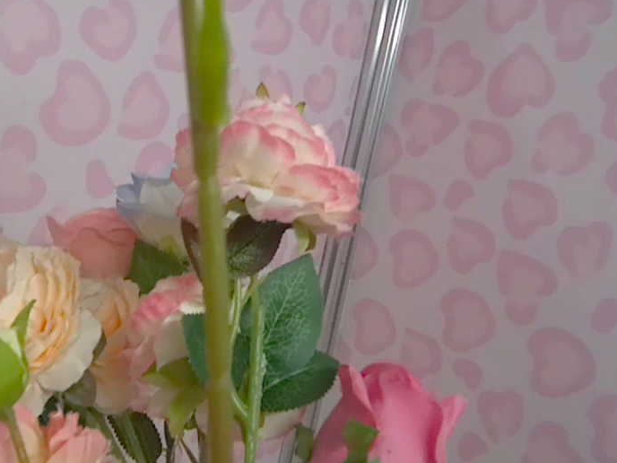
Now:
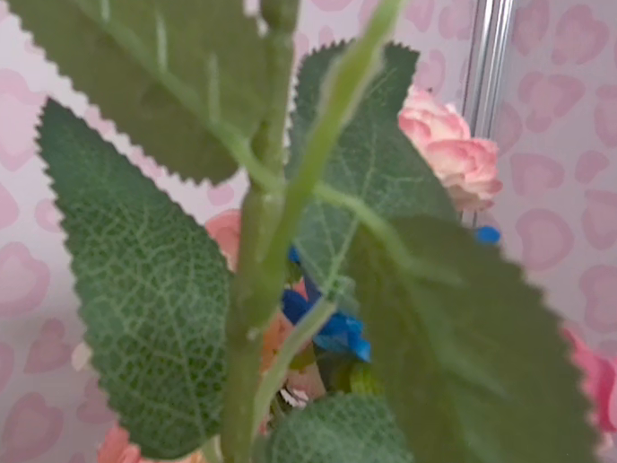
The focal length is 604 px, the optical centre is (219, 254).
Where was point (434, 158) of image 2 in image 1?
[295, 182]
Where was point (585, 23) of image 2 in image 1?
[464, 59]
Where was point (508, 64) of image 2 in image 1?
[393, 88]
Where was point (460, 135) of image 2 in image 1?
[324, 162]
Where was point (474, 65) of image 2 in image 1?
[363, 85]
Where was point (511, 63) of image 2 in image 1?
[396, 87]
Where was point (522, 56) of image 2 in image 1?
[407, 82]
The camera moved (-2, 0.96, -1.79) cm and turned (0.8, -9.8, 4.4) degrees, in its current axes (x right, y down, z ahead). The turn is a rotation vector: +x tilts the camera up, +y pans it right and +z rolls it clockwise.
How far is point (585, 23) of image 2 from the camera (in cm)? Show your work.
Match in image 1: (464, 59)
Lens distortion: small, but non-square pixels can throw off triangulation
Depth by eye ≈ 69.0 cm
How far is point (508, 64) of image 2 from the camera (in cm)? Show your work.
Match in image 1: (393, 88)
Lens distortion: small, but non-square pixels can throw off triangulation
Depth by eye ≈ 77.0 cm
